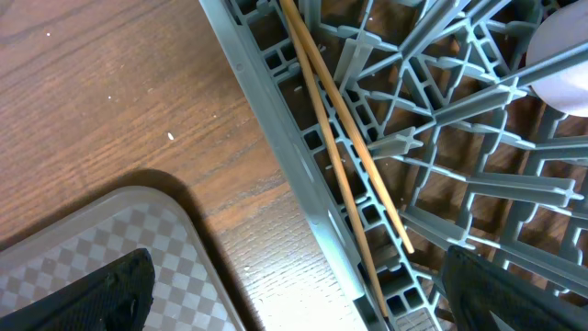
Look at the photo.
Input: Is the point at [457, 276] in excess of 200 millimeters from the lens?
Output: No
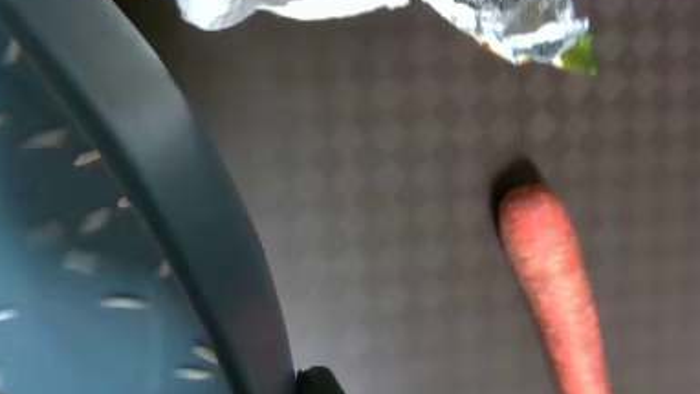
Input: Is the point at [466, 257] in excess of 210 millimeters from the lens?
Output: Yes
